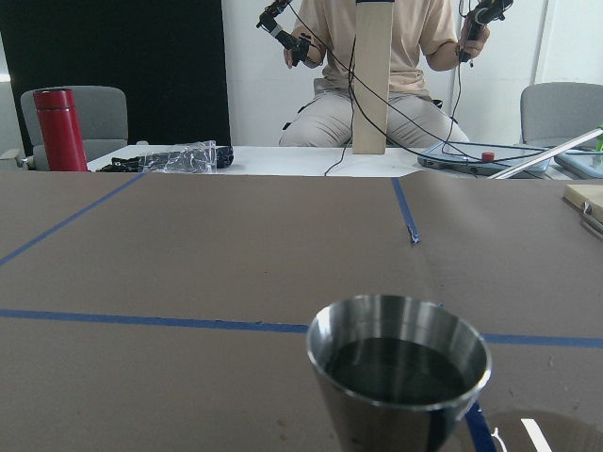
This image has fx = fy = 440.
| depth of the spot at column 399, row 336 | 136 mm. |
| depth of the spot at column 380, row 161 | 1199 mm. |
| depth of the spot at column 15, row 260 | 430 mm. |
| depth of the spot at column 77, row 207 | 569 mm. |
| depth of the spot at column 50, row 389 | 267 mm. |
